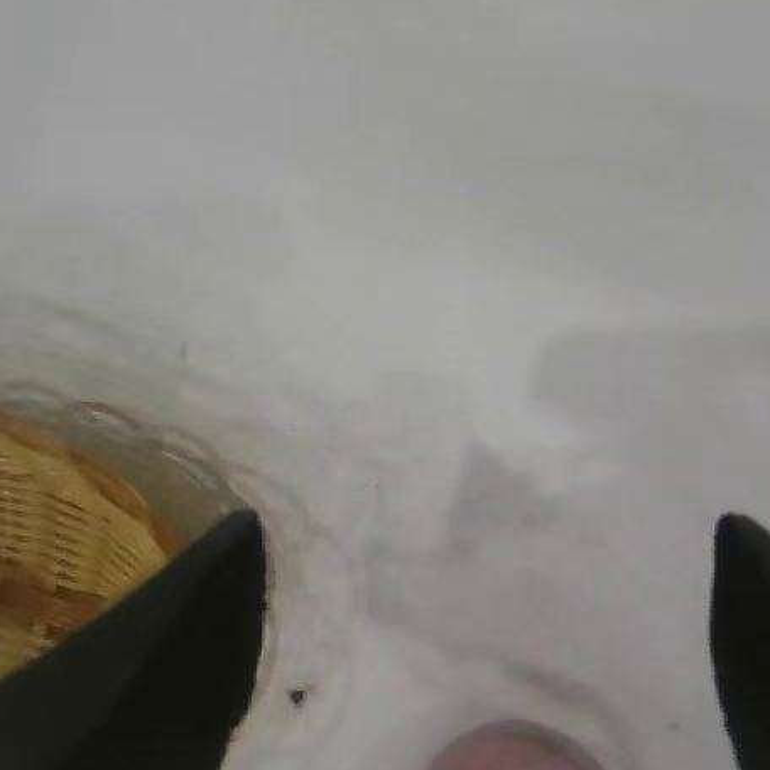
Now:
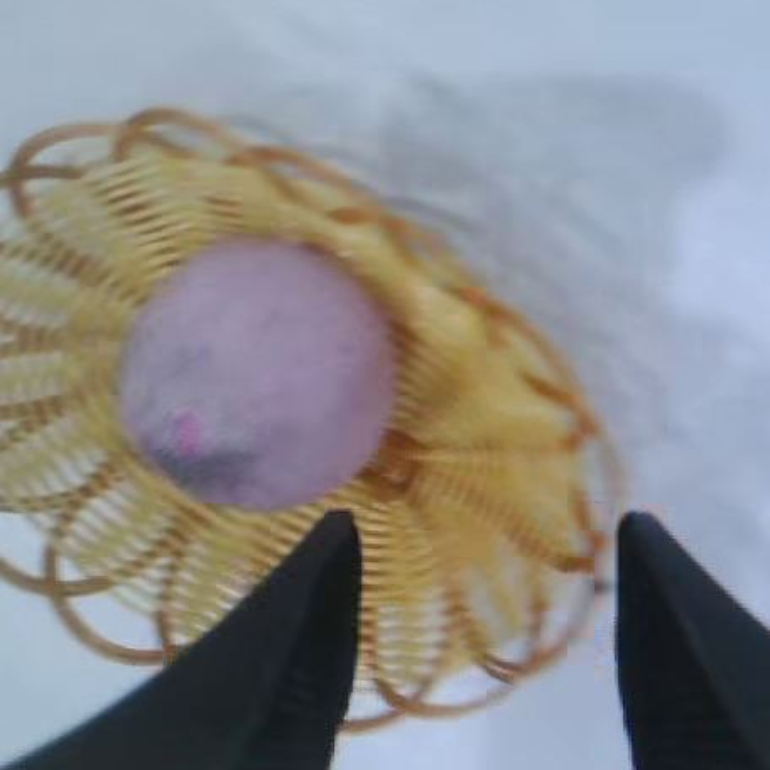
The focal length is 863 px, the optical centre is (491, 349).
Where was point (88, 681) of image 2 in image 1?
out of view
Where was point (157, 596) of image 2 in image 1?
out of view
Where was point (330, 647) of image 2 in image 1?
on the gripper
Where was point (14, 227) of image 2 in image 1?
out of view
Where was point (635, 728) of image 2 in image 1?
on the gripper
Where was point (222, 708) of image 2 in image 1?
on the gripper
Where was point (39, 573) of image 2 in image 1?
out of view
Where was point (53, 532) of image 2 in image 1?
out of view
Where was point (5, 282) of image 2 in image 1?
out of view
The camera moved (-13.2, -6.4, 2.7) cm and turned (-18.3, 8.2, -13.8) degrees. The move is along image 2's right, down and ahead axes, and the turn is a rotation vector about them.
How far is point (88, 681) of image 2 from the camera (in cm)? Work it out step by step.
Match in image 1: out of view, so can't triangulate
Depth by eye ≈ 25.6 cm
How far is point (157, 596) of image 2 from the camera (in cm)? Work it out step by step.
Match in image 1: out of view, so can't triangulate
Depth by eye ≈ 23.0 cm
